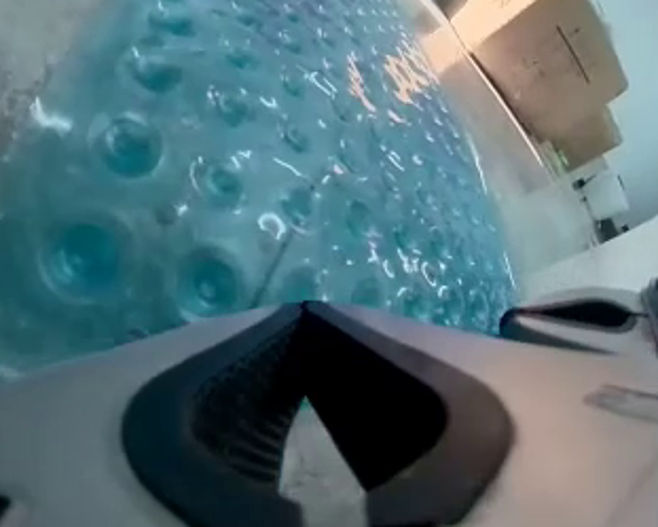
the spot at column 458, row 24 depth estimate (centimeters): 101.2
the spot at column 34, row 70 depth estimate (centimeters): 8.0
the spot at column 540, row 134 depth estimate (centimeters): 115.1
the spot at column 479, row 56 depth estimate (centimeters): 92.3
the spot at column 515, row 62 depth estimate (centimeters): 91.4
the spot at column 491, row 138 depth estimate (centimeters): 55.7
